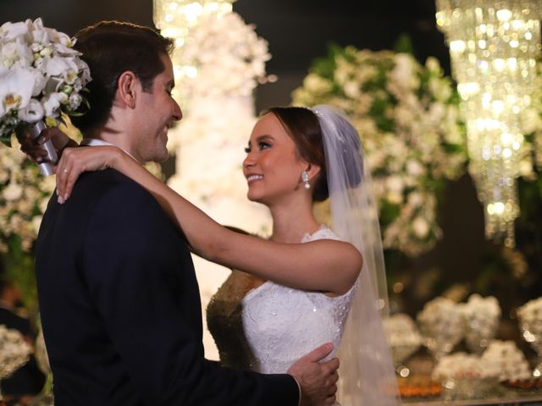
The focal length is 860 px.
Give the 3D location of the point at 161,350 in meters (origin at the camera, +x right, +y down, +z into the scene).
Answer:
(-0.24, 0.33, 1.89)

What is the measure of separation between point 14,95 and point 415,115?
3.51 metres

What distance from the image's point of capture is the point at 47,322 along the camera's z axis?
2119 mm

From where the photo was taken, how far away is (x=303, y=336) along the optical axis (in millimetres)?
2832

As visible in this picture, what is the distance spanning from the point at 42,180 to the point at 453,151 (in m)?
2.50

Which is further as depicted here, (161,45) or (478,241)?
(478,241)

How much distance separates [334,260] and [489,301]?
7.41 feet

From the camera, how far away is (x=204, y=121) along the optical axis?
4.27m

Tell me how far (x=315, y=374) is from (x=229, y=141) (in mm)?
2001

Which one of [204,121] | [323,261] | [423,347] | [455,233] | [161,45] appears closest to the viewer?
[161,45]

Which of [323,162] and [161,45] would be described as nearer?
[161,45]

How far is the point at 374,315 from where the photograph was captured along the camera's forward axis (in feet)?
10.3

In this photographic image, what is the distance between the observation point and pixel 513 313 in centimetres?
791

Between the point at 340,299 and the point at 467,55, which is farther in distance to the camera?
the point at 467,55

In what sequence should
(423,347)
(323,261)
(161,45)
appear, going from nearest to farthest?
(161,45), (323,261), (423,347)

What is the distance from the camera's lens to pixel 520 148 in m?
4.66

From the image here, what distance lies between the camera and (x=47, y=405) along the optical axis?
3.54 m

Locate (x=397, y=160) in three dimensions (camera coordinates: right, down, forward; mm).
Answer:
(744, -251, 5027)

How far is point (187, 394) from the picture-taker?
192cm

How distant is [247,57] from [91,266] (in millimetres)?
2492

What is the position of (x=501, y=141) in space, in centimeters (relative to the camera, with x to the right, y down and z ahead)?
(125, -33, 462)

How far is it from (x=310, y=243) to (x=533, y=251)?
4737 mm

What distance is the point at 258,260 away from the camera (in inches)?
100
